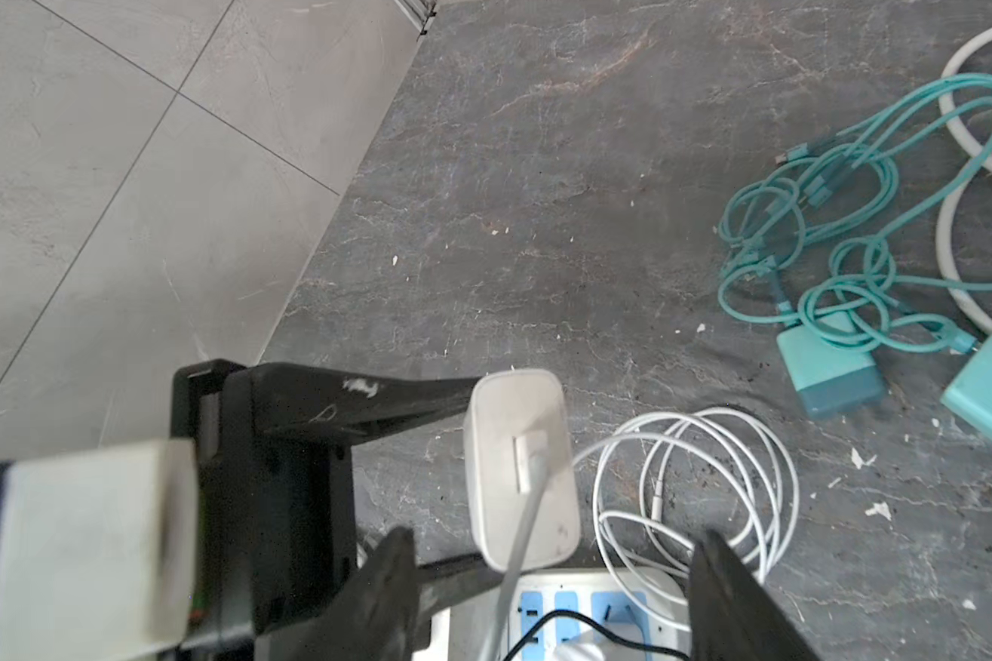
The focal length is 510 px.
### Sideways move to line up with the white adapter at (517, 428), please.
Left 0.3 inches

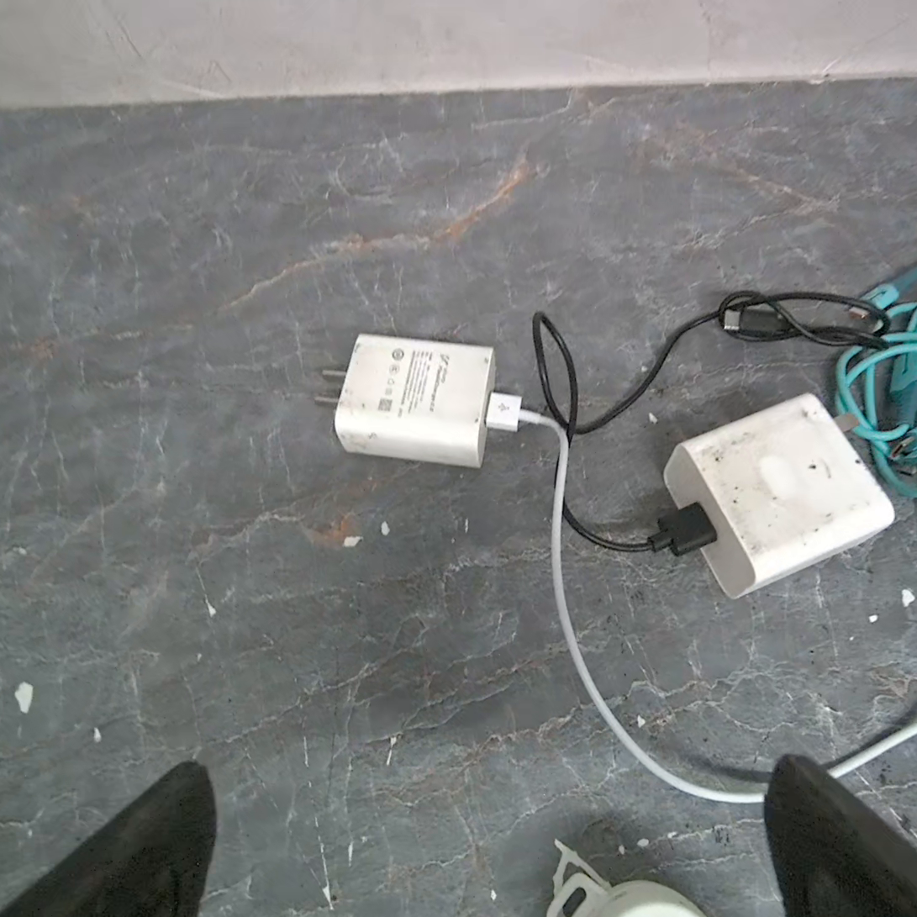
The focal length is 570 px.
### Sideways move to line up with the white cube charger at (786, 488), please.
Right 4.2 inches

